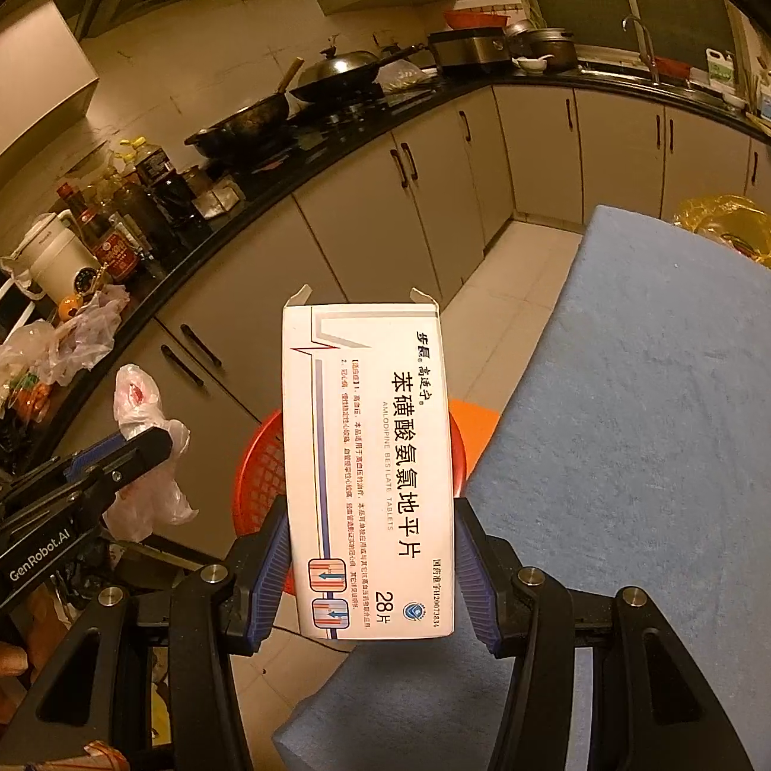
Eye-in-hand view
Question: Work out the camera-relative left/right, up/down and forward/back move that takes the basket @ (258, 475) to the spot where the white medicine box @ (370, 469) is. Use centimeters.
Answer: right: 10.8 centimeters, up: 4.7 centimeters, back: 23.4 centimeters

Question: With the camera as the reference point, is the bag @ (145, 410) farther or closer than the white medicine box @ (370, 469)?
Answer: farther

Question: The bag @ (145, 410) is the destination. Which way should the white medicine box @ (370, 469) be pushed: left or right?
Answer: left

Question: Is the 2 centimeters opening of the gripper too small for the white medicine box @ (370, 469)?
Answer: yes

